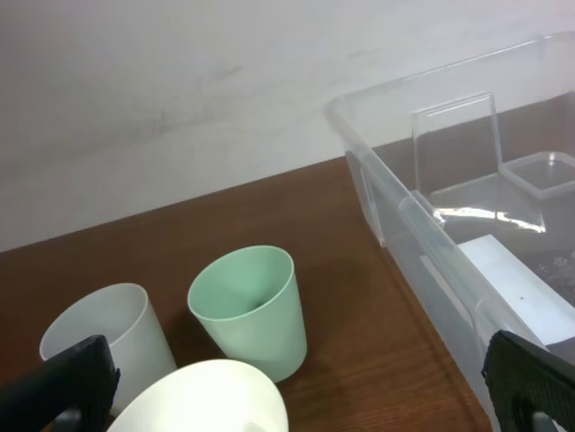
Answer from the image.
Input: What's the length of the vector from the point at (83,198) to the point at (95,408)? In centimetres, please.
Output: Around 62.5 centimetres.
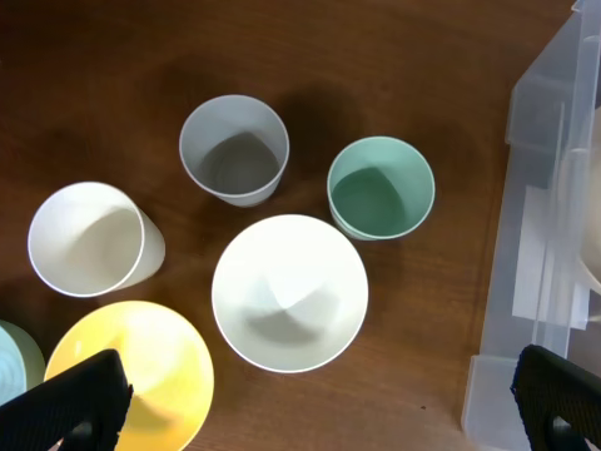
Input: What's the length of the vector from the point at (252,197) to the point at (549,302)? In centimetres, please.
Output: Around 20.9 centimetres.
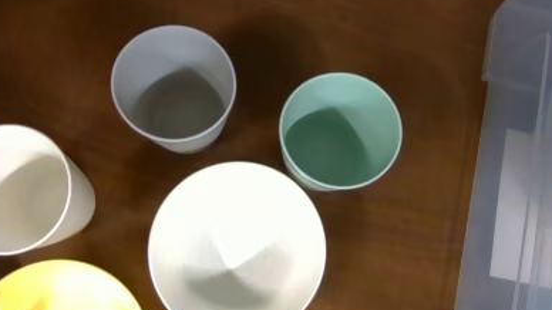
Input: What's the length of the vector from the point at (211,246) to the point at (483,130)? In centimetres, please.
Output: Around 24.6 centimetres.
